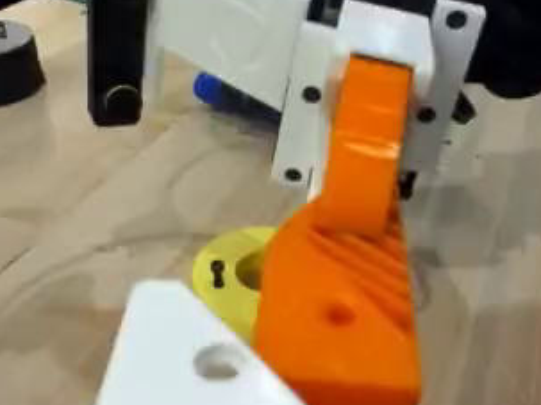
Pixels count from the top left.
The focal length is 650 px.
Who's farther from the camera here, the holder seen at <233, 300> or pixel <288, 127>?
The holder seen at <233, 300> is more distant.

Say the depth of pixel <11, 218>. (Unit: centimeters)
Estimated at 46.3 centimeters.

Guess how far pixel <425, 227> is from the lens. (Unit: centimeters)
Somewhere near 46.6 centimeters.

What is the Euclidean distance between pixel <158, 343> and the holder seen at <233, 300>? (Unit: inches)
9.6 inches

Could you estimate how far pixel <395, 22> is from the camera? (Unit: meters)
I'd say 0.225 meters.

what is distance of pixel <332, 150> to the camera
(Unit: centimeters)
Close to 17.9 centimeters.

